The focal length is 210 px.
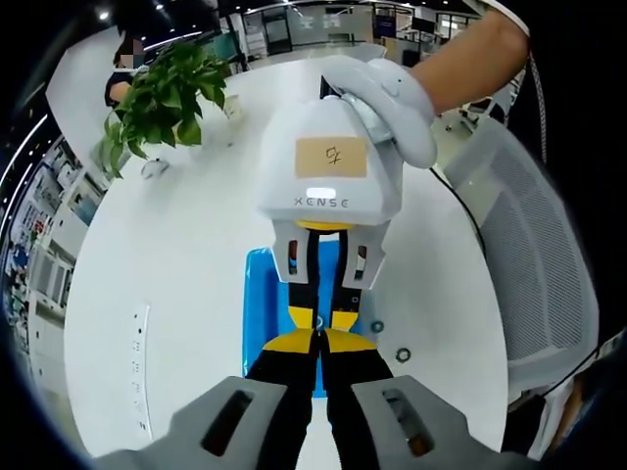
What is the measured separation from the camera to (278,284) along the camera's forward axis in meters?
0.268

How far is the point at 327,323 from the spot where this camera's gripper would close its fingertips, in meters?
0.129

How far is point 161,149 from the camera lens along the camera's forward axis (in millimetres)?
533

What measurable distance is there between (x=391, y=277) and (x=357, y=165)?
0.222 metres

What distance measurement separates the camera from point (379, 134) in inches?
2.85

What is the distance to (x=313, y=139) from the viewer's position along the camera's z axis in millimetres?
70

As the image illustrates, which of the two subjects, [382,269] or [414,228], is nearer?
[382,269]

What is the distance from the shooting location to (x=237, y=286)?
0.274 meters

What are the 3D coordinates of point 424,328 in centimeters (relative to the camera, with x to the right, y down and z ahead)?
(13.4, 11.6, 21.7)

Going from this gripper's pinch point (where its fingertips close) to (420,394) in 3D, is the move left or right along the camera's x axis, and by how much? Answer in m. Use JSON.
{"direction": "right", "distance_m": 0.028}

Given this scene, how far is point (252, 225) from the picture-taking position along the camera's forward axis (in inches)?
12.89

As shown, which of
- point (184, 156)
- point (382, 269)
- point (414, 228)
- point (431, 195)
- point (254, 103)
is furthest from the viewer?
point (254, 103)

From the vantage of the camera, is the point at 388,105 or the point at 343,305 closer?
the point at 388,105

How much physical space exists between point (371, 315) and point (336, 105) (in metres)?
0.231

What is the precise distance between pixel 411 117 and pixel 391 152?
0.026 m

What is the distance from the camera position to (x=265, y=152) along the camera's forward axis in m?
0.077

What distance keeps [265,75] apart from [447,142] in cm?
163.3

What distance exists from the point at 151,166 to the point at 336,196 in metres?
0.670

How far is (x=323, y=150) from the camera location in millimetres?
70

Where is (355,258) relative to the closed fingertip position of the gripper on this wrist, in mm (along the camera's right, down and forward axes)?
(23, -43, 34)

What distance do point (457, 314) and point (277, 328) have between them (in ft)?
0.777

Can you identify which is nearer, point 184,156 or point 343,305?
point 343,305

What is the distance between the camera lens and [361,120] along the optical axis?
0.071 m

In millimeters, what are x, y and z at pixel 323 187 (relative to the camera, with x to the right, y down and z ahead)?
(2, -17, 72)

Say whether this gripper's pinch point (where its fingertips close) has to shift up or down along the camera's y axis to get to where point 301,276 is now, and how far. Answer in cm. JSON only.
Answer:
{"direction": "up", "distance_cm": 2.7}

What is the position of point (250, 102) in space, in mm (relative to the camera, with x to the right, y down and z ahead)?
(-261, -515, 645)

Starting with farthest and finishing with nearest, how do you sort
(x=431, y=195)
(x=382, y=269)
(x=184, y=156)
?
1. (x=184, y=156)
2. (x=431, y=195)
3. (x=382, y=269)
